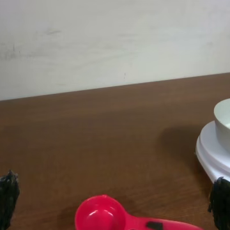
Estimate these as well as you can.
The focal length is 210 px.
* **the pale wall near (104,38) distance from lens (millimetres):** 568
* **depth at the surface at (146,205) (millimetres):** 278
* **the surface at (79,20) depth from viewpoint (millimetres):** 538
* **depth gap the surface at (27,102) vs the surface at (76,192) (millimetres):** 274
* **the surface at (7,155) depth from viewpoint (millimetres):** 390
* **the surface at (52,108) depth estimate (millimetres):** 536
* **sensor-to-surface at (149,165) distance (millimetres):** 342
* **real distance the pale wall near (104,38) to the surface at (52,108) (millimetres):** 237
